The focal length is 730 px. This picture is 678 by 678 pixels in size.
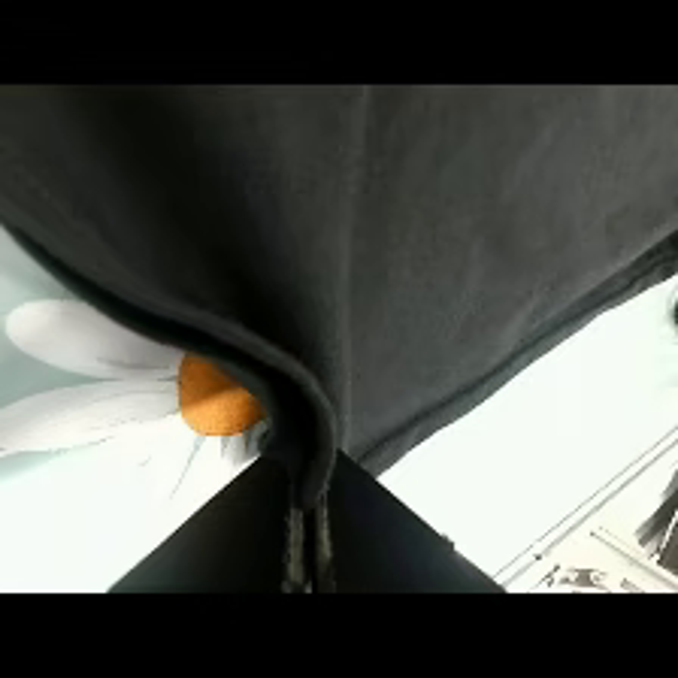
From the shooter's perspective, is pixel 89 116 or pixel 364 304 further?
pixel 364 304

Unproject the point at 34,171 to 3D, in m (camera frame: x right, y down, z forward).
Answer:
(-0.046, -0.029, 0.118)

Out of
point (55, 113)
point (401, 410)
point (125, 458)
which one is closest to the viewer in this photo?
point (55, 113)

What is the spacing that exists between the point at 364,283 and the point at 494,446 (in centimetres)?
13.4

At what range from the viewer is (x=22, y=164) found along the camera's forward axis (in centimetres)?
11.6

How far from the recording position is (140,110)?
124 mm

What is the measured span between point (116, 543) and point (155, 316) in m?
0.06

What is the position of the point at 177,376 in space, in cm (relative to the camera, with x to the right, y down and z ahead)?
(-3.0, 0.6, 15.8)

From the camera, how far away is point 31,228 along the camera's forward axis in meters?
0.12

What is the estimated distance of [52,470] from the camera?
0.484ft

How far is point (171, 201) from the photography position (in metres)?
0.14

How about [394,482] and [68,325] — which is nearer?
[68,325]

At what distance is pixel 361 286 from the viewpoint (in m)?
0.19

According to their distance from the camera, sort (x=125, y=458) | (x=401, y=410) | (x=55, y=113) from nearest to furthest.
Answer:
(x=55, y=113) → (x=125, y=458) → (x=401, y=410)

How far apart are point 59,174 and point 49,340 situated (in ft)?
0.10

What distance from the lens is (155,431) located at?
0.16 meters

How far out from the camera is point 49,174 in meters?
0.12

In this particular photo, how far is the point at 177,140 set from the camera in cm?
13.0

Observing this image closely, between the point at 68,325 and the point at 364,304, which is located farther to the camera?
the point at 364,304

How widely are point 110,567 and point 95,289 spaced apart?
7.2cm

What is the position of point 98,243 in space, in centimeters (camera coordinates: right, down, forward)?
(-3.9, -1.9, 13.1)

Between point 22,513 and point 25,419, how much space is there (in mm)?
23

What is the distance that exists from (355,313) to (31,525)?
9.4 cm
